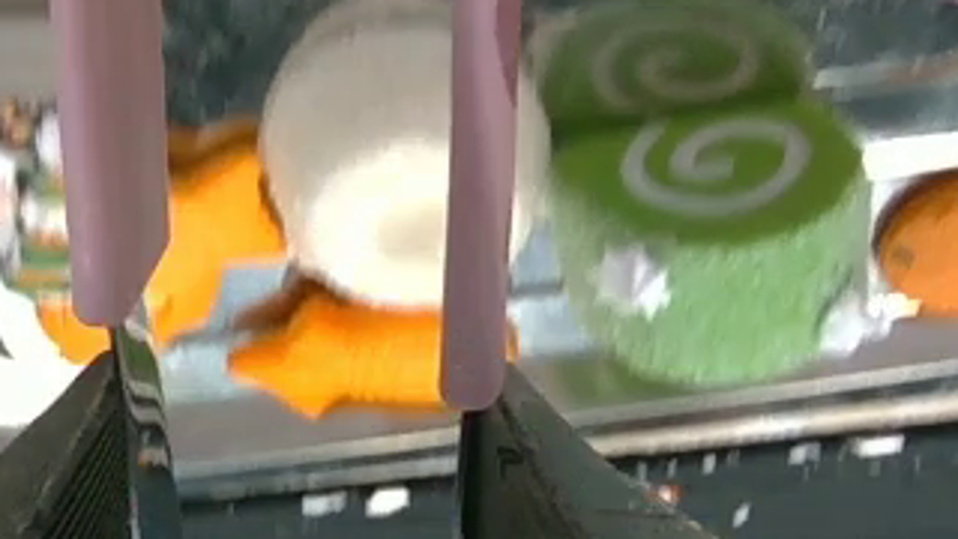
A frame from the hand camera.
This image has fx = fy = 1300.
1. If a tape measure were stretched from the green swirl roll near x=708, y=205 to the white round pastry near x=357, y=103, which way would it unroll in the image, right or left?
left
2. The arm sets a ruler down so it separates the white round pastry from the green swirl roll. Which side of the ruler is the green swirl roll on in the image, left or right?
right
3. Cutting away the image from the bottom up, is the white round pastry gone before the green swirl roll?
no
